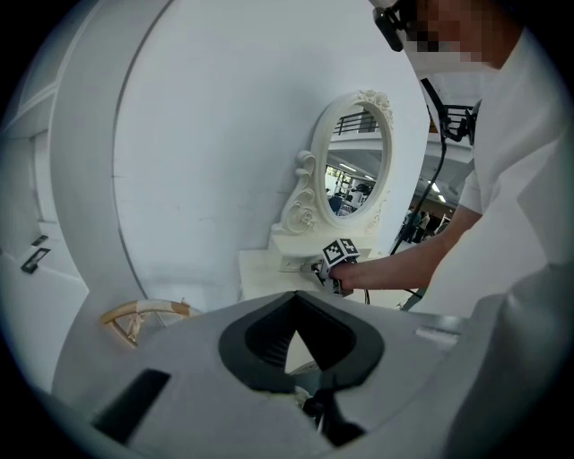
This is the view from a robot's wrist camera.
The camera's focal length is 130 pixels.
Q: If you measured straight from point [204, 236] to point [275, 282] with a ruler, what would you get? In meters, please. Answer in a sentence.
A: The segment joining point [204, 236] and point [275, 282] has a length of 0.334 meters.
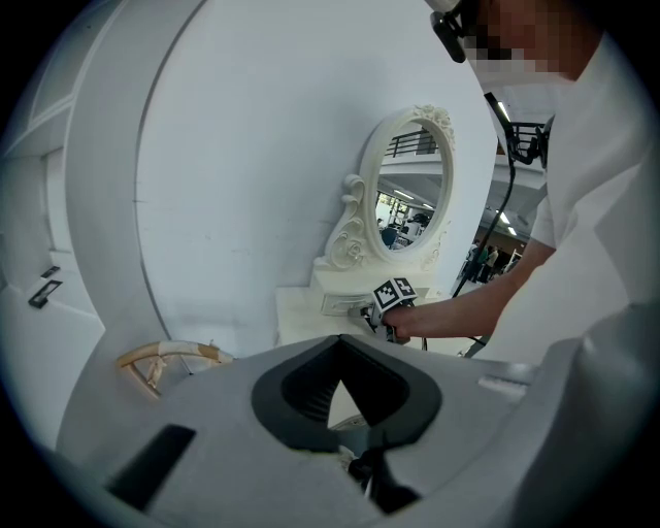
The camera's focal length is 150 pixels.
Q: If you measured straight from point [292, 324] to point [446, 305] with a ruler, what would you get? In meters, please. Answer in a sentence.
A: The segment joining point [292, 324] and point [446, 305] has a length of 0.390 meters.
